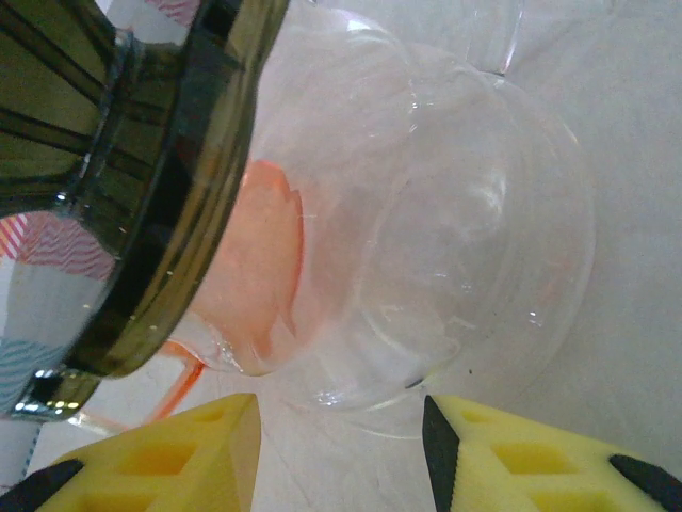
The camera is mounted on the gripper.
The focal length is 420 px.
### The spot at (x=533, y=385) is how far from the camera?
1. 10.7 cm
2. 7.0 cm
1

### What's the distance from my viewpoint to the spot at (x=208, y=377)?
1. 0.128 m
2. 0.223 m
2

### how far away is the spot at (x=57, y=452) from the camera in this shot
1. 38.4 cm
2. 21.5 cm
1

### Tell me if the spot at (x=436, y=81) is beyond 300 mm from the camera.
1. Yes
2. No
2

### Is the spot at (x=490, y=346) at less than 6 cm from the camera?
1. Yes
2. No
2

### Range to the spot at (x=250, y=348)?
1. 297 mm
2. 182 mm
2

